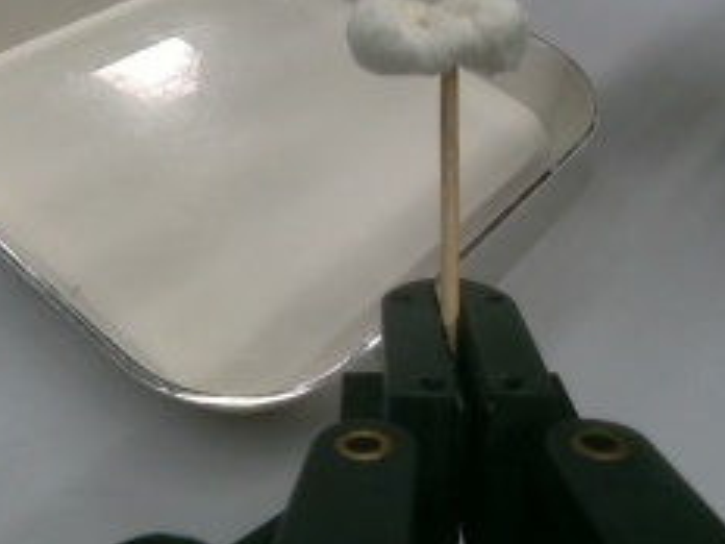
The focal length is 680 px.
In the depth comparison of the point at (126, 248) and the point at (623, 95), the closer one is the point at (126, 248).
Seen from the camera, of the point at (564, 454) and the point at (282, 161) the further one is the point at (282, 161).
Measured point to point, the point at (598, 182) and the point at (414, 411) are 14cm apart.
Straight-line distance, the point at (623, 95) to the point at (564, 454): 19cm.
